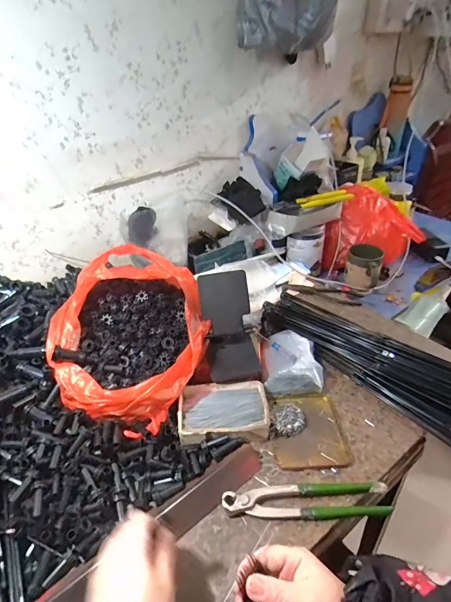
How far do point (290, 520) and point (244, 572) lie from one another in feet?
0.439

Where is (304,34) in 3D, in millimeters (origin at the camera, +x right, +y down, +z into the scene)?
(163, -552, 743)

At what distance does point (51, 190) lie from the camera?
69.0 centimetres

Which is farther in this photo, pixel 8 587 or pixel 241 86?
pixel 241 86

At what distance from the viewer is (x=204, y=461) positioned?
48.1cm

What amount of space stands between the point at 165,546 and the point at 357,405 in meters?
0.345

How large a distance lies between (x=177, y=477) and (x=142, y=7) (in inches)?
30.77

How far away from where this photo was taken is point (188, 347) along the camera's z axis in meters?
0.530

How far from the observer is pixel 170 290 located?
61.3cm

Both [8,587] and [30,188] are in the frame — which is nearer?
[8,587]

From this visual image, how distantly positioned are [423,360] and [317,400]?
18.3 cm

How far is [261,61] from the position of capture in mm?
814

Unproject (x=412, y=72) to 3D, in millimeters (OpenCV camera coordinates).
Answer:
(585, -716, 1122)

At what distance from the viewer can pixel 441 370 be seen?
54.7cm

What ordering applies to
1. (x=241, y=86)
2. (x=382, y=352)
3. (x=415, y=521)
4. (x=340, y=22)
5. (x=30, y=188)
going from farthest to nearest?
(x=415, y=521), (x=340, y=22), (x=241, y=86), (x=30, y=188), (x=382, y=352)

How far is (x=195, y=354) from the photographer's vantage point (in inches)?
21.13

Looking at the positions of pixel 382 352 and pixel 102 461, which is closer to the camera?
pixel 102 461

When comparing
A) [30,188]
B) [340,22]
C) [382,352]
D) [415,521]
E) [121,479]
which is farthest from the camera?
[415,521]

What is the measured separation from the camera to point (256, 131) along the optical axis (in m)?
0.902

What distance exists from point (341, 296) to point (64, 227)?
2.014 ft

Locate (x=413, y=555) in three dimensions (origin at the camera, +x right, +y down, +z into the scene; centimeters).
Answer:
(60.8, 82.3, 116.1)

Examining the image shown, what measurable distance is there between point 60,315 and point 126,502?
292 mm

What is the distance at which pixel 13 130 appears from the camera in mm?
613
